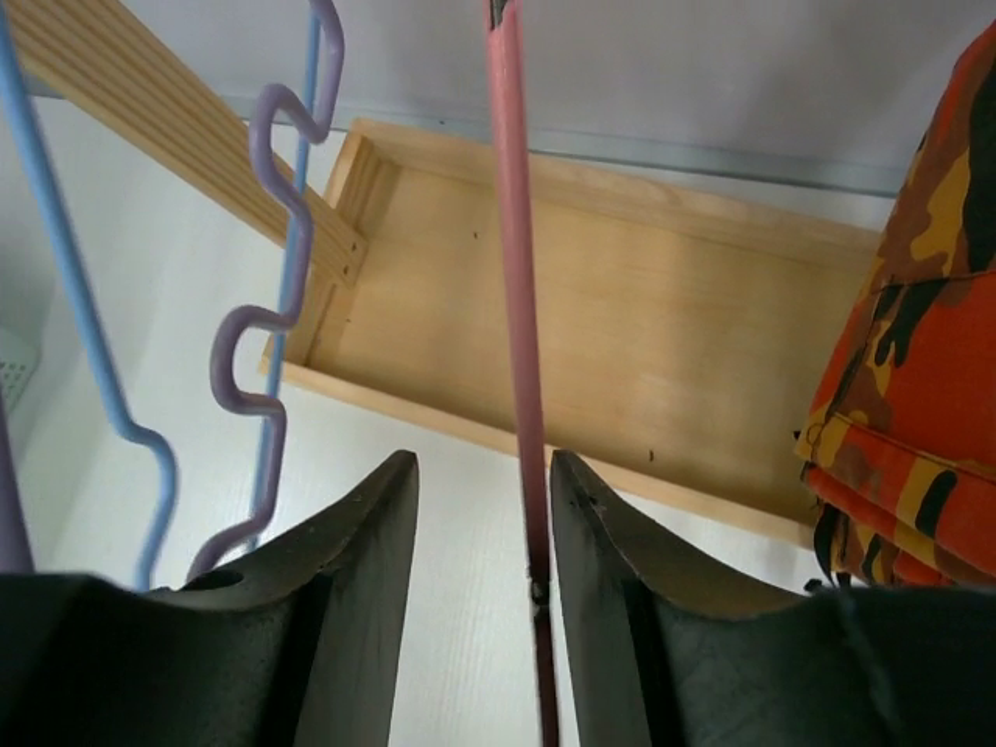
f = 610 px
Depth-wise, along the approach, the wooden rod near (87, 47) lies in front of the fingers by 193 millimeters.
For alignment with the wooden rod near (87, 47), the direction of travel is left.
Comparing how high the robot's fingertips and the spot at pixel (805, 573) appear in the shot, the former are higher.
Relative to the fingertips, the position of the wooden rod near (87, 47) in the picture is higher.
